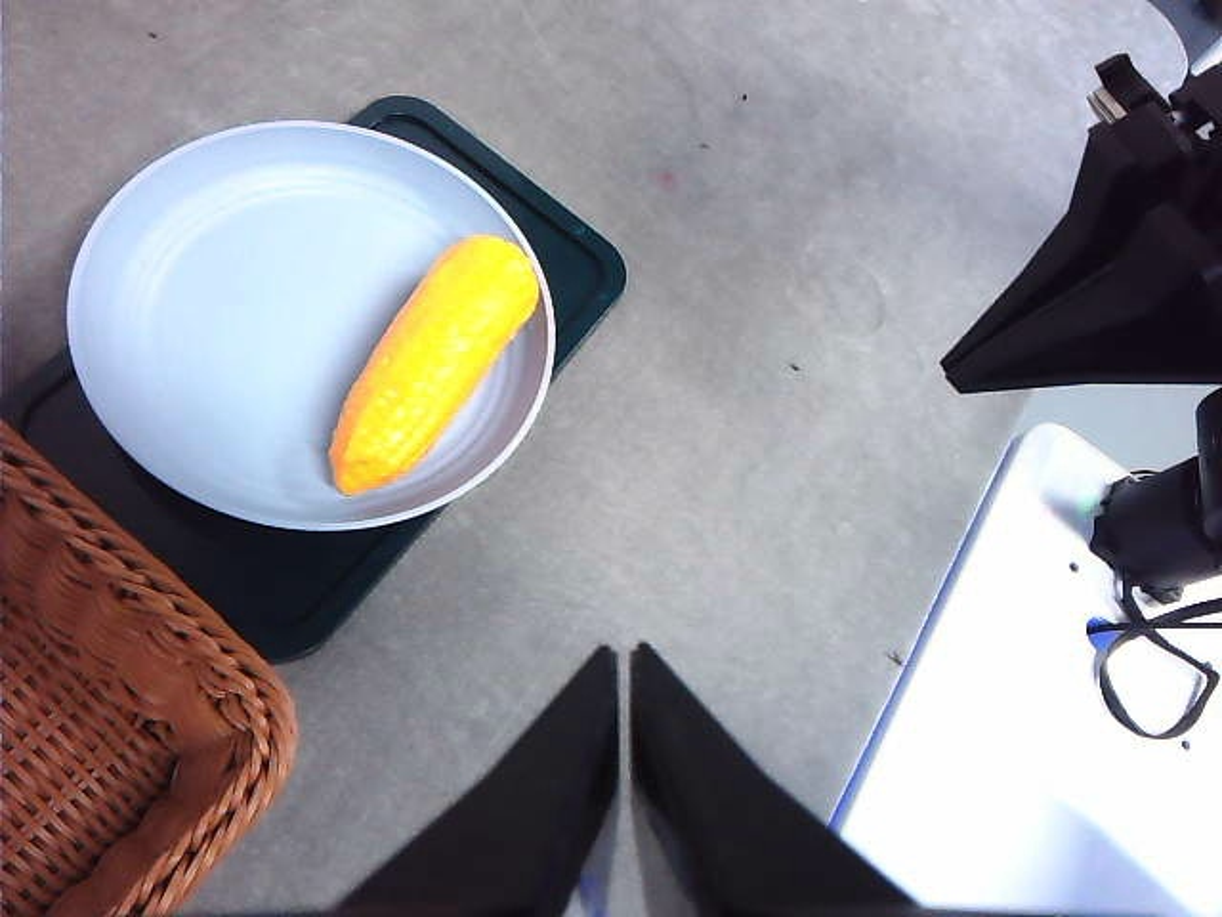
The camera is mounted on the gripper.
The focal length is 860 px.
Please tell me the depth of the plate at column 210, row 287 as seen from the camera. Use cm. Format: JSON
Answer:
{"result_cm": 40.0}
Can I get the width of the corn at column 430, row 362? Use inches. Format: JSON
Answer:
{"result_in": 1.8}
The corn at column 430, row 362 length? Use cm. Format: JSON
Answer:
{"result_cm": 14.0}
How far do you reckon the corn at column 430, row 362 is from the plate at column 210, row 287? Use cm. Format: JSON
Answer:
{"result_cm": 11.5}
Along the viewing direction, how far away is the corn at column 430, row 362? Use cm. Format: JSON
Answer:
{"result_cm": 37.4}
